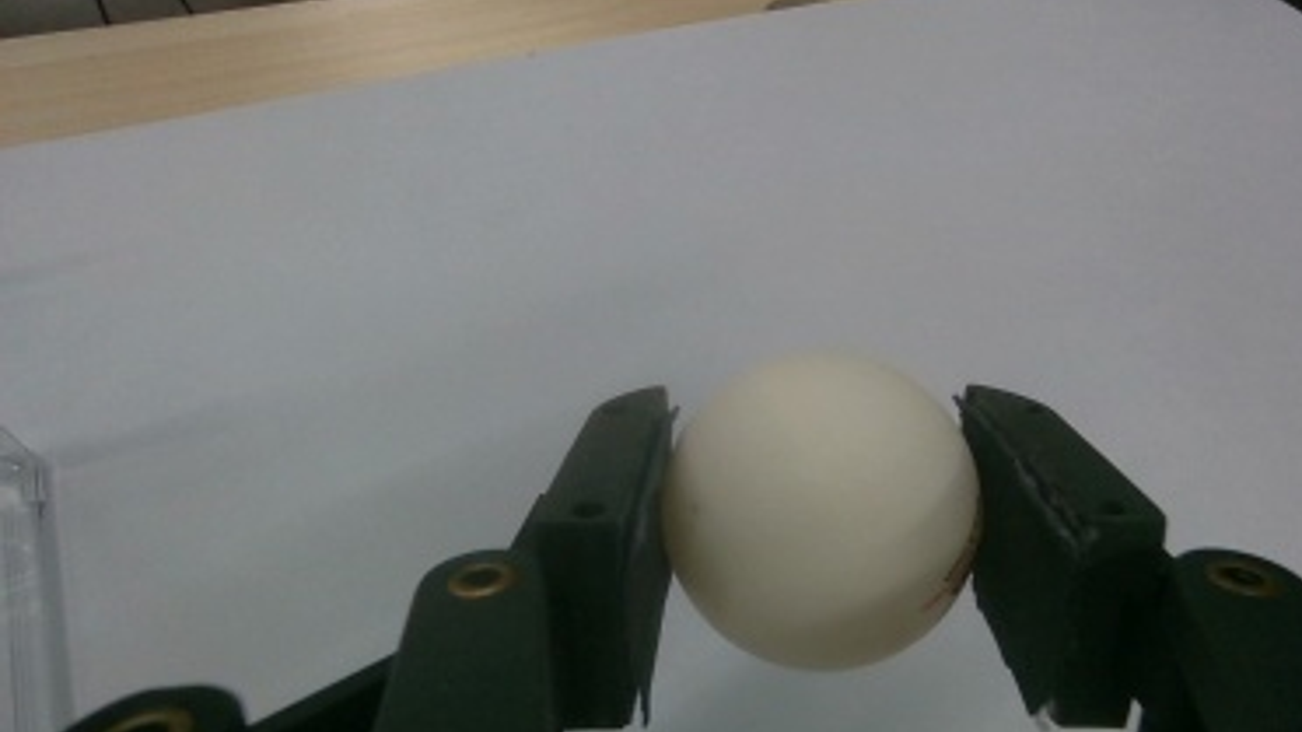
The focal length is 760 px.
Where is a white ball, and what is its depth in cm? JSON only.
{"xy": [848, 569], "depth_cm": 7.7}
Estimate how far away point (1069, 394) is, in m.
0.23
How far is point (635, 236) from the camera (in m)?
0.24
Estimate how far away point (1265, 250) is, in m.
0.28
